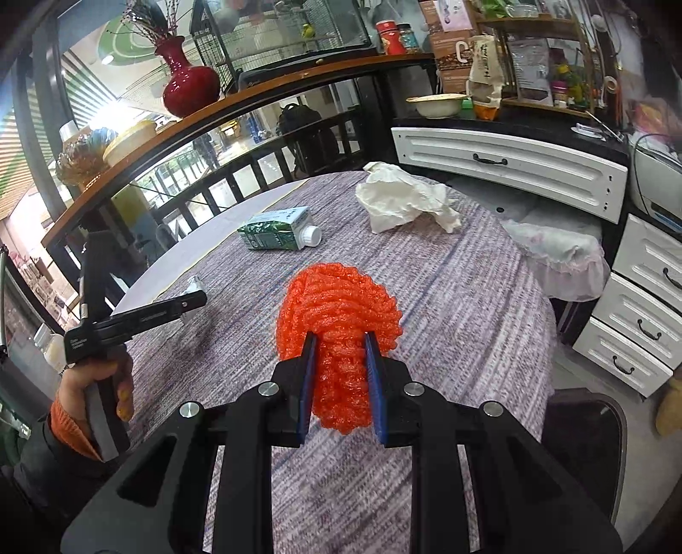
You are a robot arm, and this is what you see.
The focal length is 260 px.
Measure the white cover at <558, 252> to the red vase at <188, 81>, straight line. Use cm.
127.3
Checking: how far is the red vase at <188, 81> from my camera right now, in cm?
60.3
Which is further into the scene, the spot at pixel <297, 100> or the white cover at <558, 252>?
spot at pixel <297, 100>
Depth check: which is nearer the camera, the spot at pixel <187, 360> or the spot at pixel <538, 122>?
spot at pixel <187, 360>
Give me the depth of the spot at pixel <227, 223>. Use cm.
55.9
Depth of the spot at pixel <273, 96> from the viewer, in cm?
65.3
How far off is the spot at pixel <297, 100> from the spot at pixel <187, 360>, in cm?
167.7
